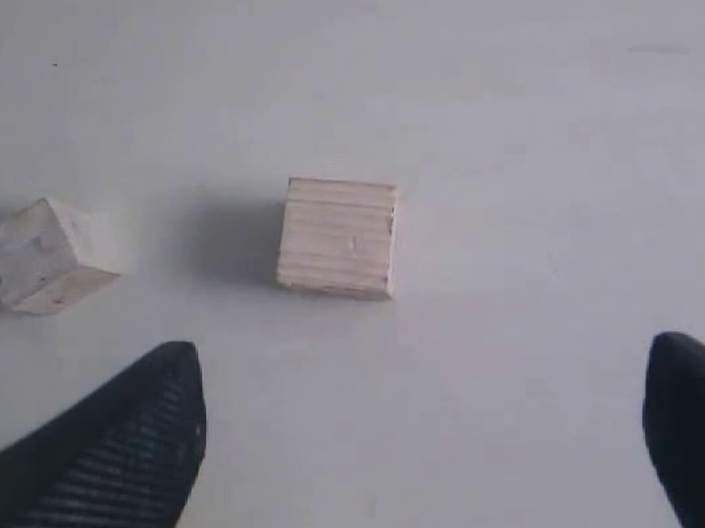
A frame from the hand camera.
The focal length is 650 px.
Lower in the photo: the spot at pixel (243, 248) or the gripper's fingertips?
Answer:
the gripper's fingertips
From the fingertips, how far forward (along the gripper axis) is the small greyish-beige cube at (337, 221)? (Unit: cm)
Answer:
17.0
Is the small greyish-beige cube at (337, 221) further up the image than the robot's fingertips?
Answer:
yes
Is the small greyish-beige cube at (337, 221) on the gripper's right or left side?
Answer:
left
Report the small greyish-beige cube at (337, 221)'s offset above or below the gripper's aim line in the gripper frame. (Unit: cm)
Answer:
down 3.5
